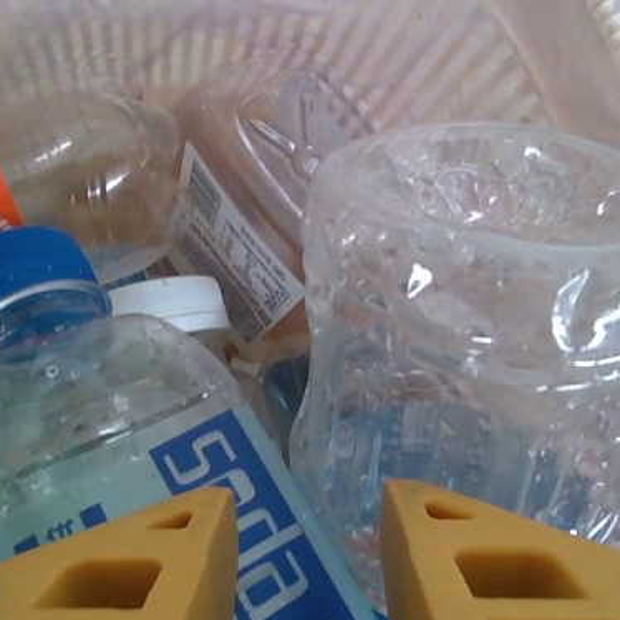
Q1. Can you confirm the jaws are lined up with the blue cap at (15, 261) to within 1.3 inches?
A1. no

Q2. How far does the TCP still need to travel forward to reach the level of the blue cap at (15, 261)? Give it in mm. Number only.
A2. 58

